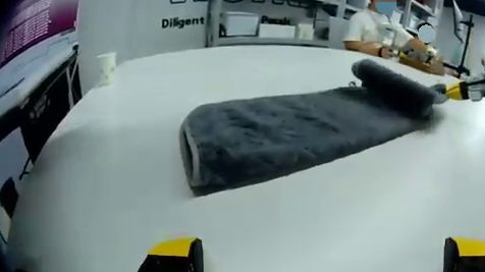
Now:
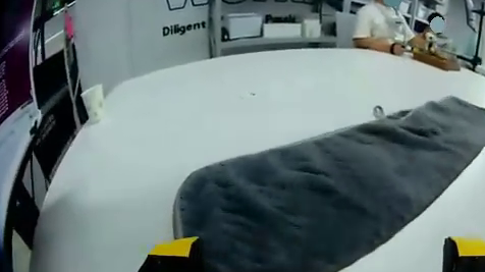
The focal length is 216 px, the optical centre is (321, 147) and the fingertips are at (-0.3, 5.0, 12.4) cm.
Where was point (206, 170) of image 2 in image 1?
[211, 104]
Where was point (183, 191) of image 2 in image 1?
[192, 115]
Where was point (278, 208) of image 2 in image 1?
[271, 124]
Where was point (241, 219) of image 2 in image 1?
[241, 128]
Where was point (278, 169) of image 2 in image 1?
[271, 106]
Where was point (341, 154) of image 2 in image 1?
[321, 102]
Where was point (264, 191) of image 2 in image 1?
[260, 115]
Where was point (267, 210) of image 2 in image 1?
[263, 125]
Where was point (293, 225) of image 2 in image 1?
[283, 133]
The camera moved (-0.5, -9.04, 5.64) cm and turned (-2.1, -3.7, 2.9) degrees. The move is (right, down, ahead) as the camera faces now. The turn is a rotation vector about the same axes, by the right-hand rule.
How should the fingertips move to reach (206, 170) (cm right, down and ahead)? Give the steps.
Same point in image 1: (211, 104)
Lens distortion: too large to triangulate
Estimated depth: about 22.5 cm
Right of the camera: about -13.4 cm
Down from the camera: about 2.7 cm
Offset = (right, down, depth) - fingertips = (-13.4, 2.7, 22.5) - (-0.3, 5.0, 12.4) = (-13.1, -2.3, 10.1) cm
Would the fingertips close on that exact spot? no
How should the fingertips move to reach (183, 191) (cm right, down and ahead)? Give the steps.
Same point in image 1: (192, 115)
Lens distortion: too large to triangulate
Estimated depth: about 18.9 cm
Right of the camera: about -14.4 cm
Down from the camera: about 4.6 cm
Offset = (right, down, depth) - fingertips = (-14.4, 4.6, 18.9) - (-0.3, 5.0, 12.4) = (-14.1, -0.4, 6.5) cm
Would the fingertips close on that exact spot? no
